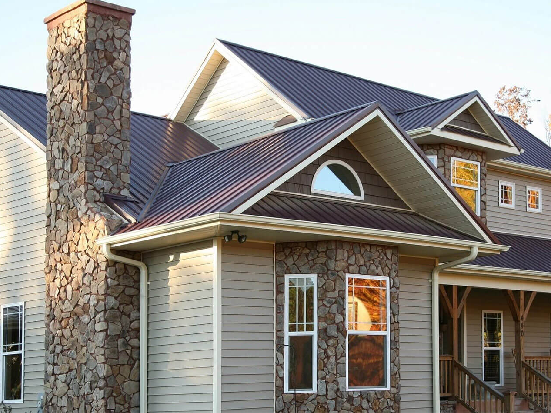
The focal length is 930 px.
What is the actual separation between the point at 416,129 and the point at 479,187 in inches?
90.7

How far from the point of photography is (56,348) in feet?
47.4

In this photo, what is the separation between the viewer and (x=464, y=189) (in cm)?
1936

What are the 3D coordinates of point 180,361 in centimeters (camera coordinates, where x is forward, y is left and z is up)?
(1313, 133, -219)

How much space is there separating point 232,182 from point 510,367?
1056 centimetres

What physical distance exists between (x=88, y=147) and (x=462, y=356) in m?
9.46

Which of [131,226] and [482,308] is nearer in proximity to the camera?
[131,226]

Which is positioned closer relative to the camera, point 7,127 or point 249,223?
point 249,223

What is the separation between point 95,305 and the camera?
536 inches

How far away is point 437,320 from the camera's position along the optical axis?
15214mm

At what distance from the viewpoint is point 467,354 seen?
19.8m

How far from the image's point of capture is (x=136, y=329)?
45.1ft

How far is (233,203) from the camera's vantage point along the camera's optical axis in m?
11.9

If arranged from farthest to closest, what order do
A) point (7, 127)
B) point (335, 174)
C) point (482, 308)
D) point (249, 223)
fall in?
point (482, 308), point (7, 127), point (335, 174), point (249, 223)

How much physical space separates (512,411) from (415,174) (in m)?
5.72

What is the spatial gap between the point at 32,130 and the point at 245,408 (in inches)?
259

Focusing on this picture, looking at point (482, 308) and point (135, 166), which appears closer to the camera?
point (135, 166)

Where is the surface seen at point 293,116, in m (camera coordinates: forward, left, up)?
(17.98, -0.35, 1.75)

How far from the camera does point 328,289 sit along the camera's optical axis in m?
13.1

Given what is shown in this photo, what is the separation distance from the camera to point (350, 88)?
21.2m

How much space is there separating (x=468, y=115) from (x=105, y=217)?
8.75 m

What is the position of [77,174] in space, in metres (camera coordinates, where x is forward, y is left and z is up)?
(14.35, 3.03, 0.50)

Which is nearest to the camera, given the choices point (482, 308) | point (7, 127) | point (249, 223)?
point (249, 223)
